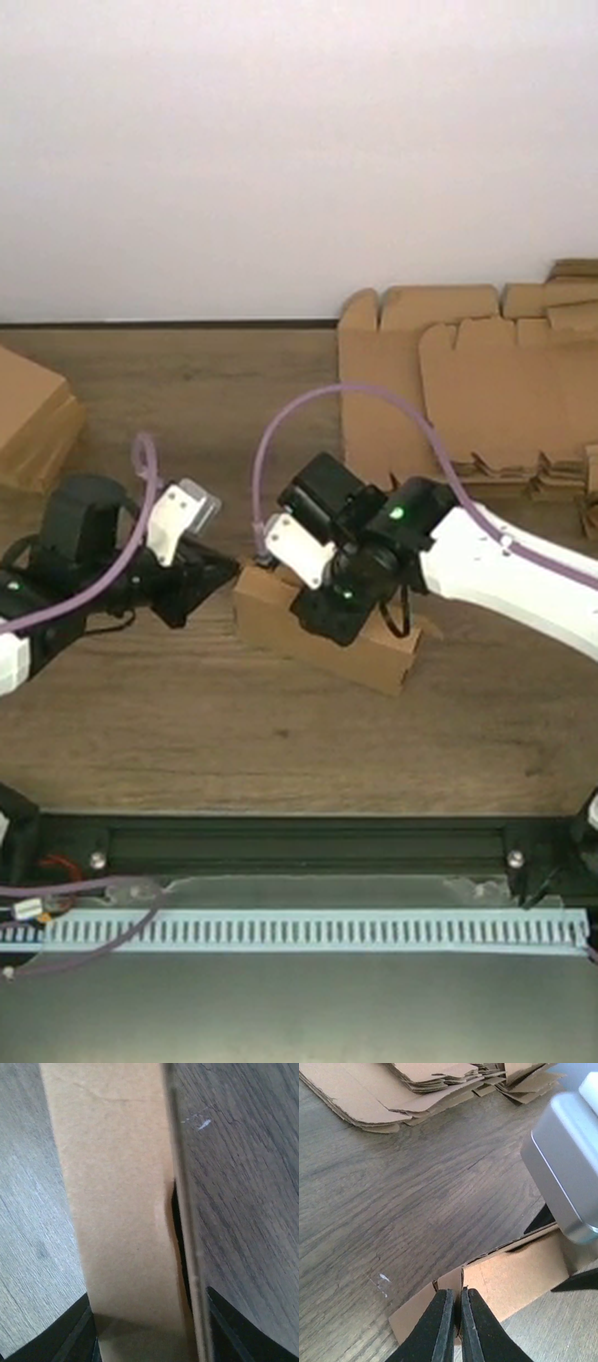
Q: Is the paper box located at (522, 1275) on the gripper's line, within 2 centimeters?
1: No
2: Yes
A: 1
Q: Suppose you drive the end effector forward by 5.1 centimeters. Would you still come up short of the paper box located at (522, 1275)?
1: Yes
2: No
A: 2
